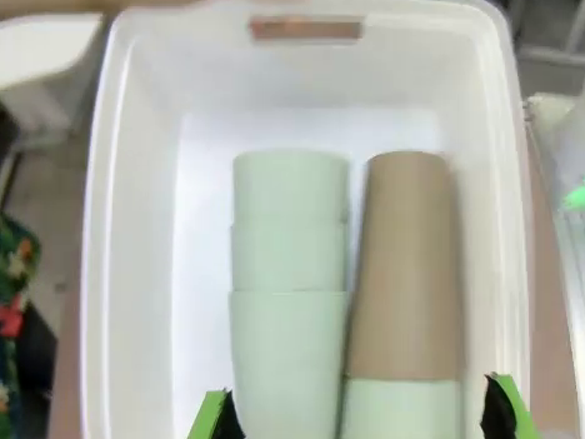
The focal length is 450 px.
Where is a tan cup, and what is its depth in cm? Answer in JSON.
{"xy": [408, 298], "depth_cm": 27.8}
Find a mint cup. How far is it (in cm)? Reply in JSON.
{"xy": [278, 254], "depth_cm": 27.0}
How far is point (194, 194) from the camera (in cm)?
35.3
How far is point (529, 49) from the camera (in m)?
1.745
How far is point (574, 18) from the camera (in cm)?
184.0
